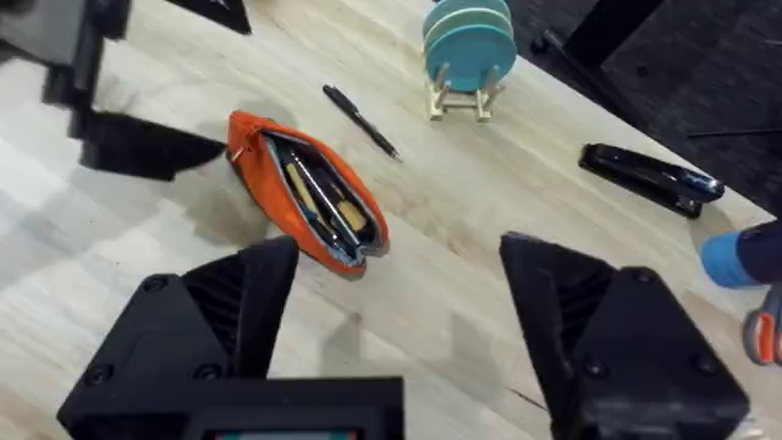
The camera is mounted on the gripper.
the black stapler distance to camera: 24 inches
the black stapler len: 7 inches
